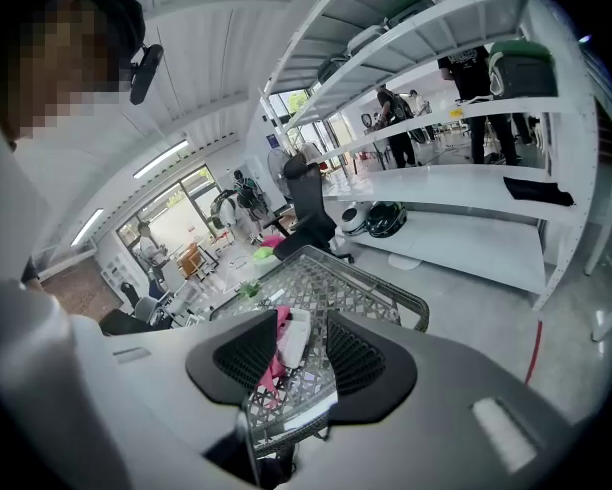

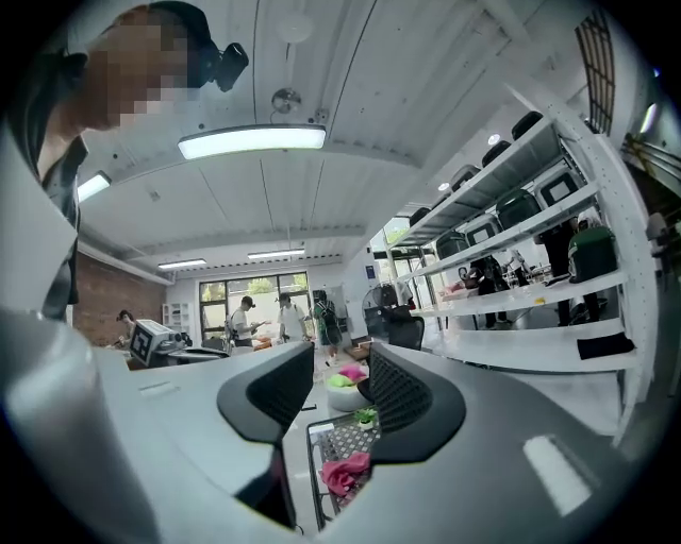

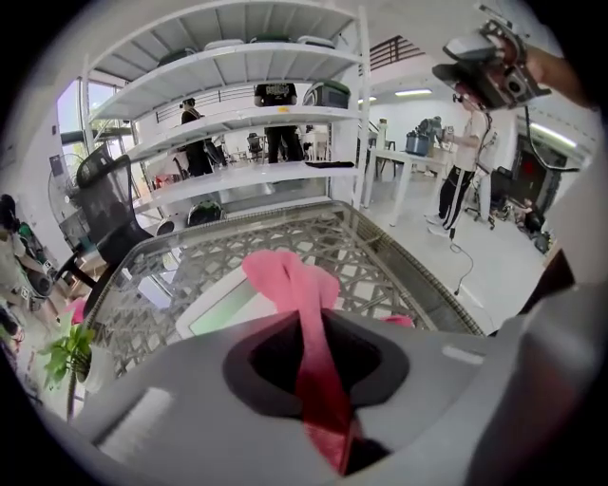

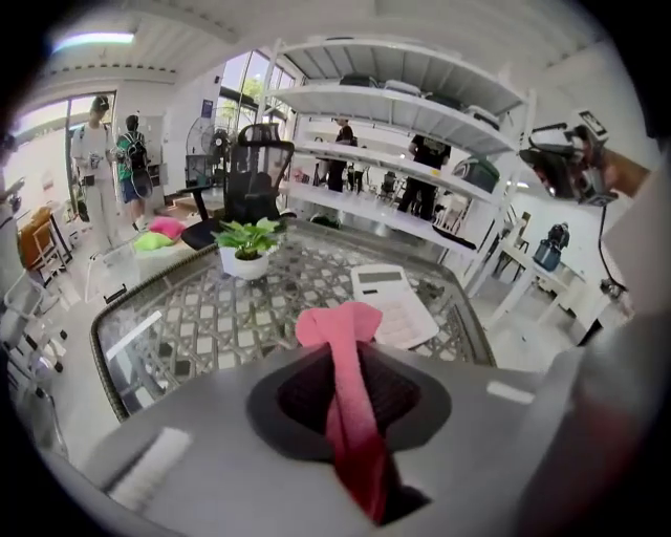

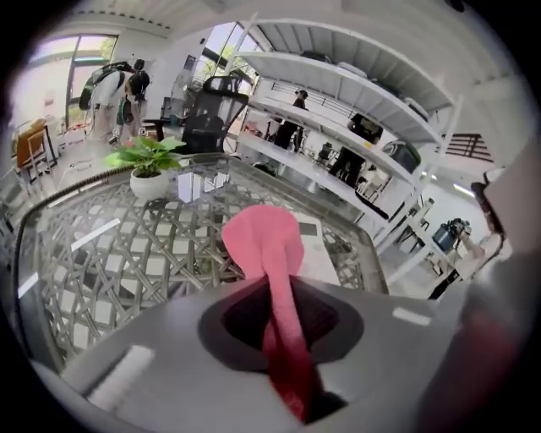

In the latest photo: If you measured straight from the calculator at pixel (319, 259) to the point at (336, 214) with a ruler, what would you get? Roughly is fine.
~27 centimeters
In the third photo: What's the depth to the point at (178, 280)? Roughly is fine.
~20 centimeters
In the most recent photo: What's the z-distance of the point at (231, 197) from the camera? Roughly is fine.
~27 centimeters
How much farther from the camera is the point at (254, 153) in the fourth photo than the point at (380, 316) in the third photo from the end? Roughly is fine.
75 centimeters
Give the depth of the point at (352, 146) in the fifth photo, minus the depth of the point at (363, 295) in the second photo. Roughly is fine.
-394 centimeters
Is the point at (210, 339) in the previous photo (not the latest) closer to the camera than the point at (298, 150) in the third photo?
Yes
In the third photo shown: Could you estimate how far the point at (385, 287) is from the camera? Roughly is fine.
~17 centimeters
